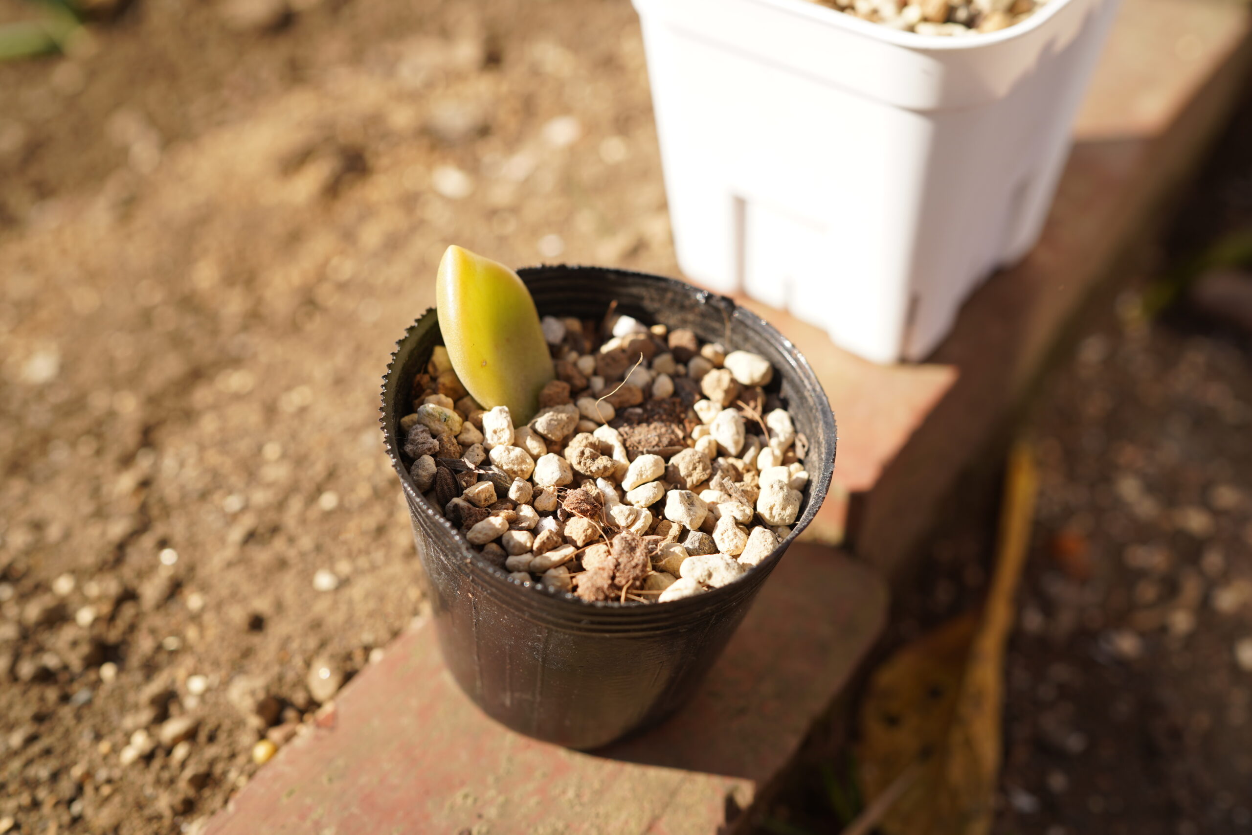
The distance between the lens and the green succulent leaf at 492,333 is 0.193 meters.
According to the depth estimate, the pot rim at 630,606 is 0.167 meters from the camera.
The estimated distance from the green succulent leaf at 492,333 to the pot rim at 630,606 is 0.053 meters.
